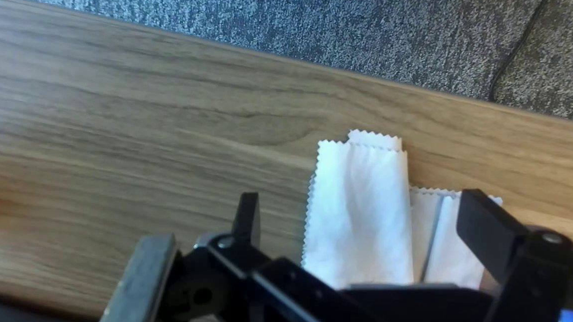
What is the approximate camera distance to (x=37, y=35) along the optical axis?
0.210 m

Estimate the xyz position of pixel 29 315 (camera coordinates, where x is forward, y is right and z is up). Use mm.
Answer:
(242, -168, -102)

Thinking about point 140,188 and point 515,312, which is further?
point 140,188

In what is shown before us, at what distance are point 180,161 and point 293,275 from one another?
141 mm

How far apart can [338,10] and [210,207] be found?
0.803 m

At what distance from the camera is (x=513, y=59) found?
0.886 m

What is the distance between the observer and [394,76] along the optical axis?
0.923 metres

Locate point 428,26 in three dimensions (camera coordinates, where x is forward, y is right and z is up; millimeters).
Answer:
(884, 345, 326)

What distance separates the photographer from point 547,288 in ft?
0.278

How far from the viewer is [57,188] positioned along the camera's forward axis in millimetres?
228

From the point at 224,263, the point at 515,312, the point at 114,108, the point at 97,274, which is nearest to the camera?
the point at 515,312

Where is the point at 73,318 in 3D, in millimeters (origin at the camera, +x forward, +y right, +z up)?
(249, -143, -107)

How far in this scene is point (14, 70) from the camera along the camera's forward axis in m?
0.215

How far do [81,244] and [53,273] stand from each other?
3.3 centimetres

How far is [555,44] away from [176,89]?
3.272ft

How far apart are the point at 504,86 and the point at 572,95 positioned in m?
0.166

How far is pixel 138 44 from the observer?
0.205 m

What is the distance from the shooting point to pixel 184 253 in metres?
0.228

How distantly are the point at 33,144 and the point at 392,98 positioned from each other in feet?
0.694

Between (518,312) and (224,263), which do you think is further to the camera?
(224,263)

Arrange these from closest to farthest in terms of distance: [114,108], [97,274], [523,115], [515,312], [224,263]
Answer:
[515,312] → [224,263] → [523,115] → [114,108] → [97,274]

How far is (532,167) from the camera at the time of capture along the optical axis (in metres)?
0.193

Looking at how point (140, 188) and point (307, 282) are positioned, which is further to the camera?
point (140, 188)
